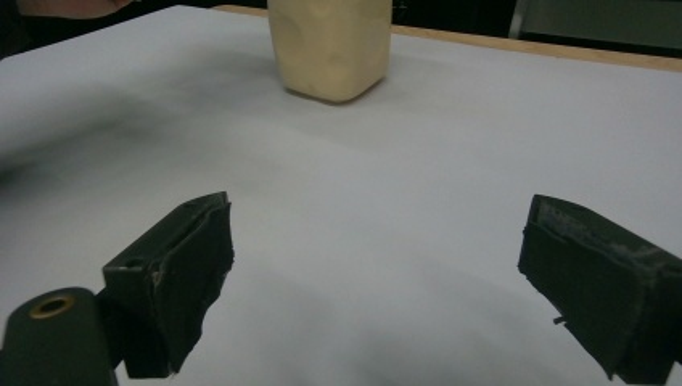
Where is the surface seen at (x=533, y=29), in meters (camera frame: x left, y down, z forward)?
(-0.824, -0.696, 1.485)

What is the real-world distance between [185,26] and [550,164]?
0.51 m

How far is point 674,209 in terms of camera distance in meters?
0.19

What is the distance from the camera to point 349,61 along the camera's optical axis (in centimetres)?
27.1

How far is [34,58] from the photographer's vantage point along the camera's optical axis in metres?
0.44

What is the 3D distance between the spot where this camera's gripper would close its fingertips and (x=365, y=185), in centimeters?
10.7

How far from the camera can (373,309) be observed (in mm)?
156

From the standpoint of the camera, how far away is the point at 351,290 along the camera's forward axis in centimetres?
16.4

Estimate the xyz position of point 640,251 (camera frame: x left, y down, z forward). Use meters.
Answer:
(-0.055, 0.011, 0.064)

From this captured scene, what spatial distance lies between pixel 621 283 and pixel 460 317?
0.09 m

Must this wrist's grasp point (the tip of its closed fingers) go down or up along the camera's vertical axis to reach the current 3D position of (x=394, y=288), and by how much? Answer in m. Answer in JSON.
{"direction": "down", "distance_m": 0.038}

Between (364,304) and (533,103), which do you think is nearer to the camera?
(364,304)

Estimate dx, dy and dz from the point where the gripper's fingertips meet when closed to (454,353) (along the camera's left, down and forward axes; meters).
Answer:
(-0.037, 0.058, 0.027)

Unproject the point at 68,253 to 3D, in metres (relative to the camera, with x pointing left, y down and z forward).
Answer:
(0.151, 0.034, 0.192)

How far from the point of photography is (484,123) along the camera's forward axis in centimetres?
26.5

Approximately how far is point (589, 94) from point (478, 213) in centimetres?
18.6

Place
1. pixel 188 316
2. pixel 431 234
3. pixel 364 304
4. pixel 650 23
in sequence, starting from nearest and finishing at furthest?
pixel 188 316, pixel 364 304, pixel 431 234, pixel 650 23

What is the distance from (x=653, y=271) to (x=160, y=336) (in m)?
0.09

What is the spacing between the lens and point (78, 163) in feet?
0.85

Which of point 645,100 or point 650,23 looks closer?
point 645,100

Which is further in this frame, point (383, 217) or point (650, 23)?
point (650, 23)

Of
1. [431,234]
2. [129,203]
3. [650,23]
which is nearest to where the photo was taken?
[431,234]

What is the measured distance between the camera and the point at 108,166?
252 millimetres

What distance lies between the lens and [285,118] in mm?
288

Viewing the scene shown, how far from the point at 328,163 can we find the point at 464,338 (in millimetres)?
138

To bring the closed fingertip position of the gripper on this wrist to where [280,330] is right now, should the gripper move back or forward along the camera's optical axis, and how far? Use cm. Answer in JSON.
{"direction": "forward", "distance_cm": 3.9}

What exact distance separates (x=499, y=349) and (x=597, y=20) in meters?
1.70
